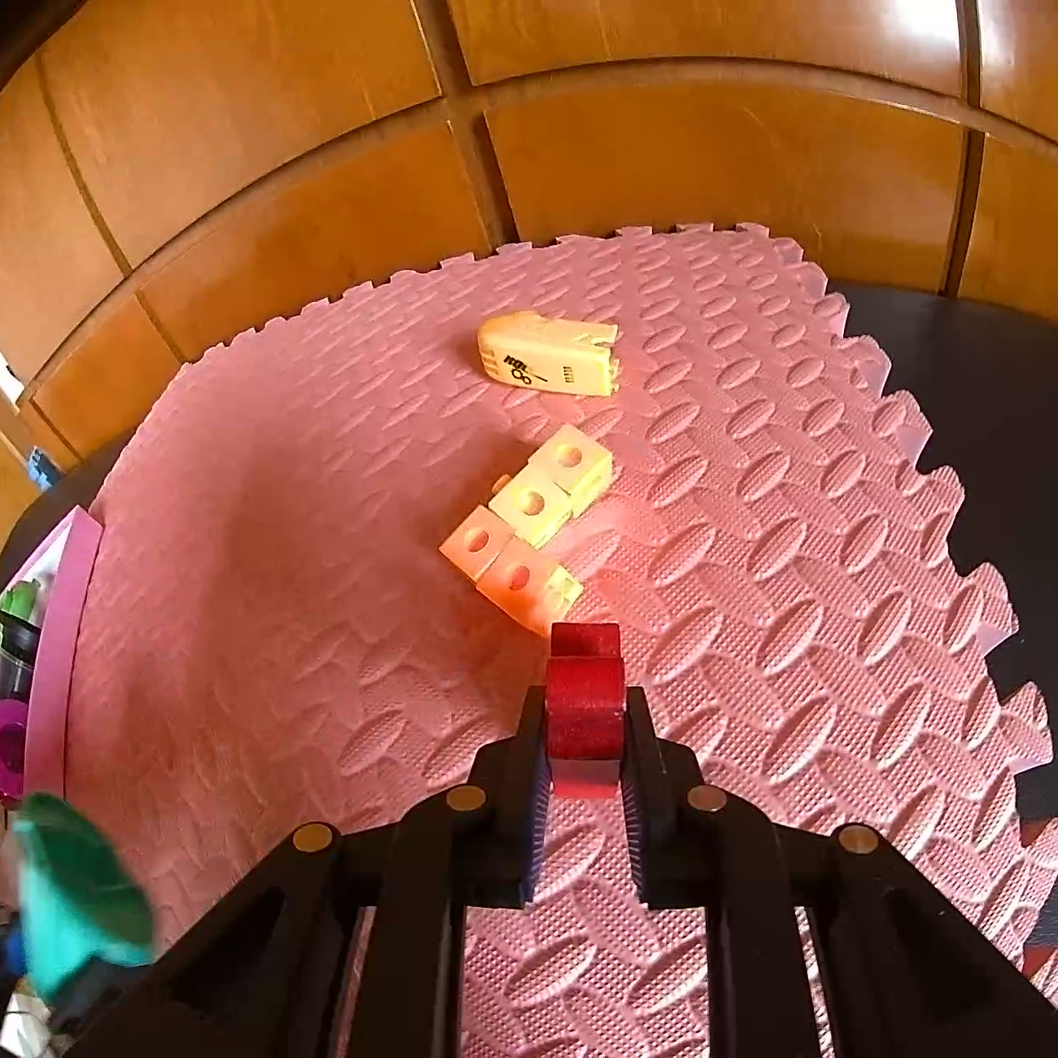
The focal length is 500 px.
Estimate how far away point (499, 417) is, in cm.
20.9
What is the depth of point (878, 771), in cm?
11.2
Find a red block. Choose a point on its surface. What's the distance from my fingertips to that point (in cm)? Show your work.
Where the fingertips would meet: at (589, 706), depth: about 12.9 cm
Red block: at (585, 705), depth: about 9.8 cm
Forward = object depth - fingertip depth = 9.8 - 12.9 = -3.1 cm
Right of the fingertips: about -0.1 cm
Down from the fingertips: about -0.9 cm
Straight-line distance = sqrt(forward^2 + right^2 + down^2) = sqrt((-3.1)^2 + (-0.1)^2 + (-0.9)^2) = 3.2 cm
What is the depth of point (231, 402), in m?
0.281
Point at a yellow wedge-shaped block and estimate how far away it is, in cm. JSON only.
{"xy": [551, 359], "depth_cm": 19.2}
